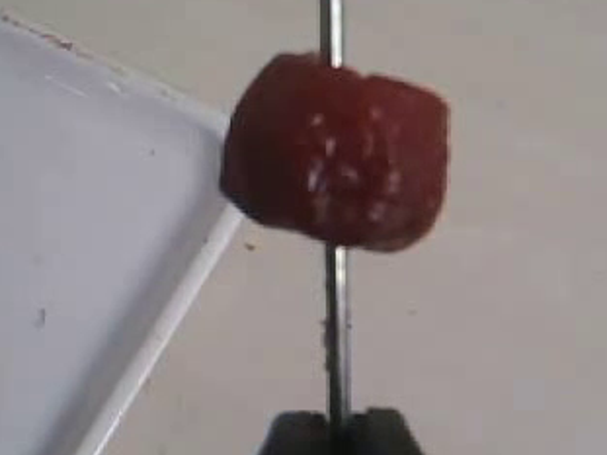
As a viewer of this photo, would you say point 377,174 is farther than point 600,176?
No

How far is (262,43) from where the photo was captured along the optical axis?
0.343 m

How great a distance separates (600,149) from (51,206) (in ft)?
0.605

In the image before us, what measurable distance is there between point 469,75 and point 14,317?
0.172 meters

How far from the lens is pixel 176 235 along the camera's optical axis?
0.316 m

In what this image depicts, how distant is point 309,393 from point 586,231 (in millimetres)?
104

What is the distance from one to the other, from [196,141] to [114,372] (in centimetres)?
8.2

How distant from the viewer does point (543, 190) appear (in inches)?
12.48

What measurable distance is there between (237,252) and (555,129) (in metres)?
0.115

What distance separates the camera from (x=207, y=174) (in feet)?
1.060

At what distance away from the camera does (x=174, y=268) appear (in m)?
0.310

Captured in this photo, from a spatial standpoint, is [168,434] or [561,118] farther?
[561,118]

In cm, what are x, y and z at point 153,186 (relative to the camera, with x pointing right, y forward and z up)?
(-5.0, 32.3, 1.4)

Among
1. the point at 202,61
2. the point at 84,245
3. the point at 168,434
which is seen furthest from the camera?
the point at 202,61

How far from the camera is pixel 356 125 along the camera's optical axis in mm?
97

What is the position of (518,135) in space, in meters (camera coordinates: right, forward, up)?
(0.073, 0.324, 0.031)

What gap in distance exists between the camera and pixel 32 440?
0.295 m

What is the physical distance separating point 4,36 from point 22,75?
1.6cm

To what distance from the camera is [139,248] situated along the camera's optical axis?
316 mm

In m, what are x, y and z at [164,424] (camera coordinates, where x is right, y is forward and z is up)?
(-0.042, 0.296, -0.060)

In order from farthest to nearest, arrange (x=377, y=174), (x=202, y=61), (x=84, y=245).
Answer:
(x=202, y=61), (x=84, y=245), (x=377, y=174)

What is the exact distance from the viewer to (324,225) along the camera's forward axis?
98mm

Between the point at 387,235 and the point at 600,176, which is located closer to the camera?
the point at 387,235
